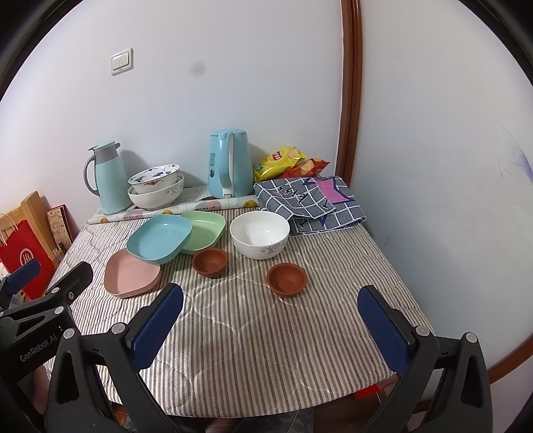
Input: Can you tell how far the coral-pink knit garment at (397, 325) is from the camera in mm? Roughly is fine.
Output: no coral-pink knit garment visible
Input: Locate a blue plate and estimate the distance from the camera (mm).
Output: (158, 238), 417 millimetres
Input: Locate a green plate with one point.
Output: (207, 230)
